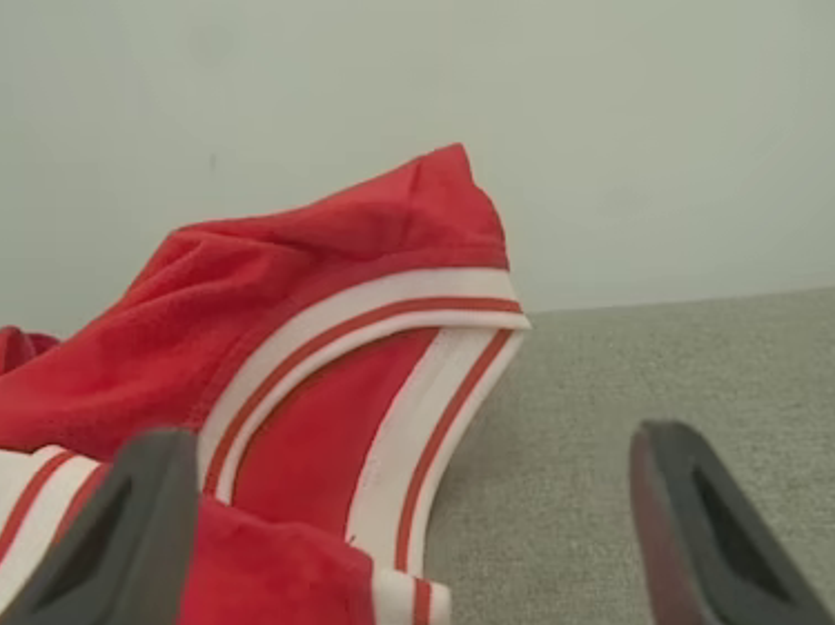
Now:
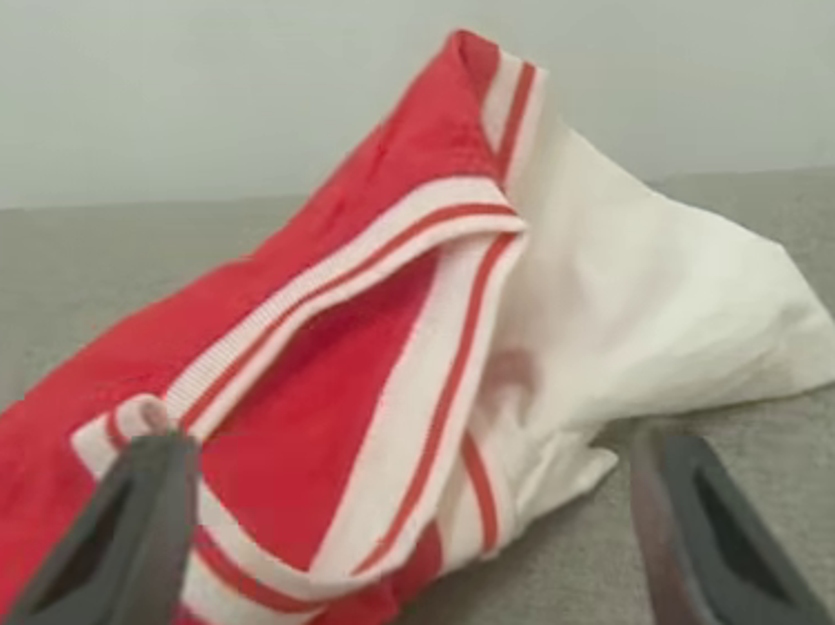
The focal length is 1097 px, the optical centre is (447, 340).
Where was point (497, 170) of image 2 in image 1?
moved
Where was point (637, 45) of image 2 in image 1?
[108, 231]
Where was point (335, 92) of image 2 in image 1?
out of view
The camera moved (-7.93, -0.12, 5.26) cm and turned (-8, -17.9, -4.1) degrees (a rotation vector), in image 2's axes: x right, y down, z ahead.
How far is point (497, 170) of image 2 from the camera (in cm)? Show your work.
Same point in image 1: it moved, so can't triangulate
Depth by eye ≈ 24.6 cm
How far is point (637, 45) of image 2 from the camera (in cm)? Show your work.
Same point in image 1: (108, 231)
Lens distortion: small
With the camera's turn undone = (108, 231) rotated by (8, 17.9, 4.1) degrees = (471, 69)
Disparity in x = 471 - 637 = -166 px
Pixels from centre = 471 - 447 = 24 px
Depth = (focal length * move right - pixels from centre * move ahead) / disparity = (1097 * (-7.93) - 24 * 5.26) / (-166) = (-8699.21 - 126.24) / (-166) = -8825.45 / (-166) = 53.2 cm
